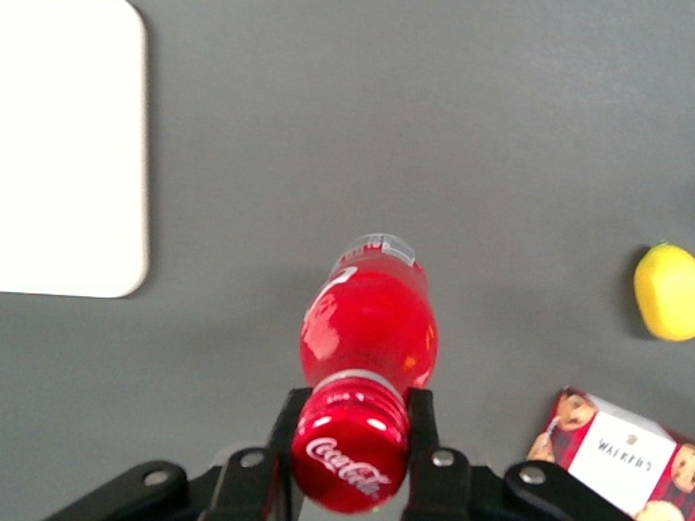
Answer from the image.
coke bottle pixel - (367, 326)
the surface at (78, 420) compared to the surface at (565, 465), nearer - The surface at (565, 465).
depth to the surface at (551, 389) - 474 millimeters.
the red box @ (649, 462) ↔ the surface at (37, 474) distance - 580 millimeters.
